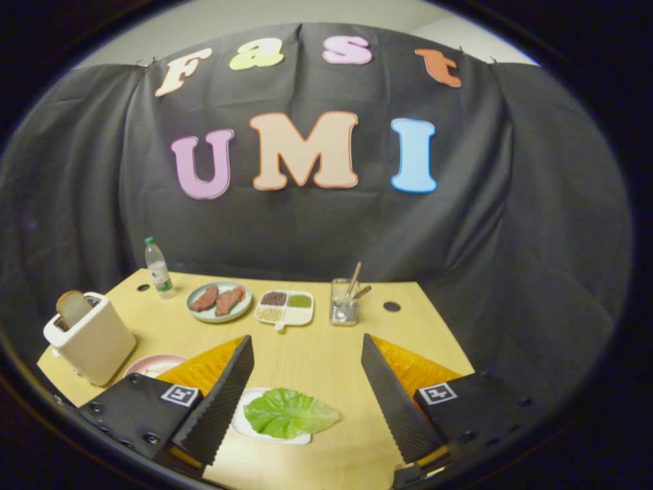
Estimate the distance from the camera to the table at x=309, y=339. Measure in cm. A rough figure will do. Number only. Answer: 51
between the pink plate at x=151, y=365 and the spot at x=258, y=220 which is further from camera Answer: spot at x=258, y=220
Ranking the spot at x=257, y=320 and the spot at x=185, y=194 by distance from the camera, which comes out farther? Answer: spot at x=185, y=194
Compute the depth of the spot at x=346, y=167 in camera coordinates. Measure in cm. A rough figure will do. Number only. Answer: 72
